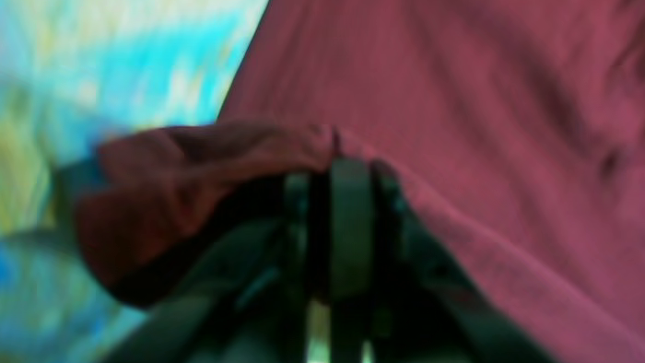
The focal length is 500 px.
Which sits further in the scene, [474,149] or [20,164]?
[474,149]

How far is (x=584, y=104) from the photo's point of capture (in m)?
0.31

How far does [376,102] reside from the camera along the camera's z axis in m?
0.23

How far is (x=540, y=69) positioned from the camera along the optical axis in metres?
0.29

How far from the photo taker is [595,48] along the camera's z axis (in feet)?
1.06

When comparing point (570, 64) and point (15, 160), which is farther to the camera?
point (570, 64)

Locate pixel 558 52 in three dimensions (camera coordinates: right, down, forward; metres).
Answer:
(0.140, -0.076, 0.299)

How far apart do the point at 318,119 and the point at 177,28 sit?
0.07 meters

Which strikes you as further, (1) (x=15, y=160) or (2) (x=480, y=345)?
(1) (x=15, y=160)

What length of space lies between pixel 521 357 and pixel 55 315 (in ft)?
0.51

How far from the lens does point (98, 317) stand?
17.3 centimetres

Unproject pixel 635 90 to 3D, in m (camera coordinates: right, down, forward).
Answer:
(0.216, -0.062, 0.343)

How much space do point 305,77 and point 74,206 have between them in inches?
4.27

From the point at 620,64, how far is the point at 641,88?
3.0 centimetres

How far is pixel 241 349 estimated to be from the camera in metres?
0.08

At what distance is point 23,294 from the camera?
164mm

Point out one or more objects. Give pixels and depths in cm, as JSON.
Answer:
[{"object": "shirt", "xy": [572, 119], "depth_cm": 30.1}]

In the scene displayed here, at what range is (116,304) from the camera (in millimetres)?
176
